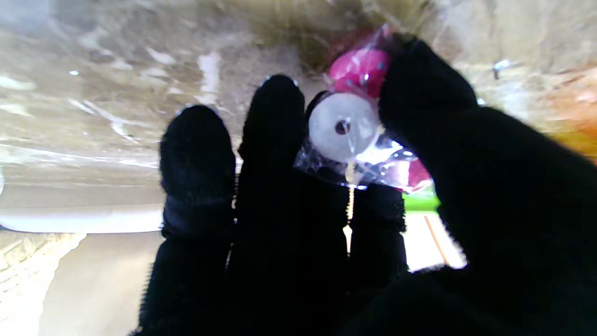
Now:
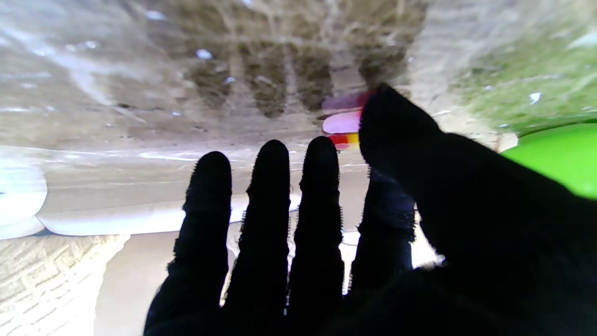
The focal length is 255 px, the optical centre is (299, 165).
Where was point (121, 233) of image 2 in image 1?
[76, 231]
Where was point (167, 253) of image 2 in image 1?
[122, 253]
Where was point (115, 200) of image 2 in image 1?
[75, 200]
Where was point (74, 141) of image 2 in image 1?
[76, 151]
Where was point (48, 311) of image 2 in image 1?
out of view
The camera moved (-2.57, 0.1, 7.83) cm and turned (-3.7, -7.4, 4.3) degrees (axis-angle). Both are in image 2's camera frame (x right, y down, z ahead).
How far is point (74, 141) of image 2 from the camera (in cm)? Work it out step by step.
In image 1: (76, 151)
Lens distortion: small
With the camera's turn undone = (76, 151) rotated by (3.7, 7.4, -4.3) degrees = (127, 151)
Shift in x = 127 − 74 = 53 px
Pixels from centre = 127 − 299 = -172 px
Depth = (focal length × move right − pixels from centre × move ahead) ÷ shift = (255 × (-2.57) − (-172) × 7.83) ÷ 53 = (-655.35 − (-1346.76)) ÷ 53 = 691.41 ÷ 53 = 13.0 cm
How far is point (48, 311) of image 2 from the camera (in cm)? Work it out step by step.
In image 1: out of view, so can't triangulate
Depth ≈ 37.7 cm
